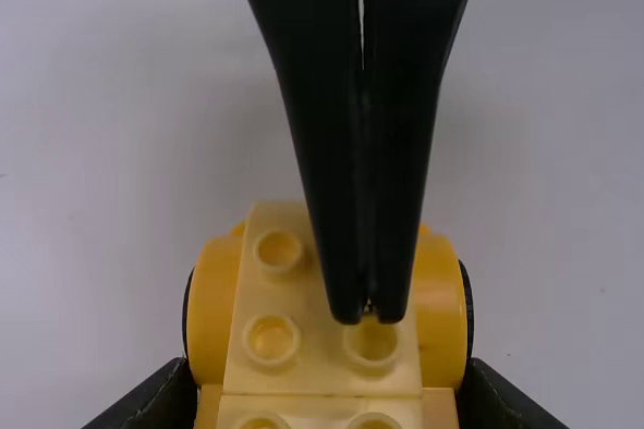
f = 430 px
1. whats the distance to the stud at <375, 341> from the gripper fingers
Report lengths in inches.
approx 1.3in
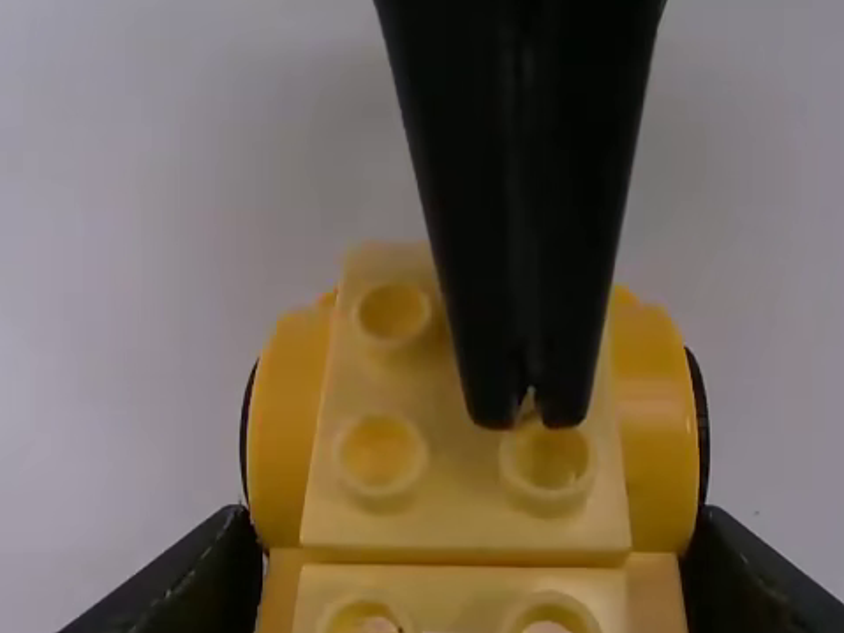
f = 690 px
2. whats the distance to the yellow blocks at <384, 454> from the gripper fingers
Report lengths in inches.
approx 1.3in
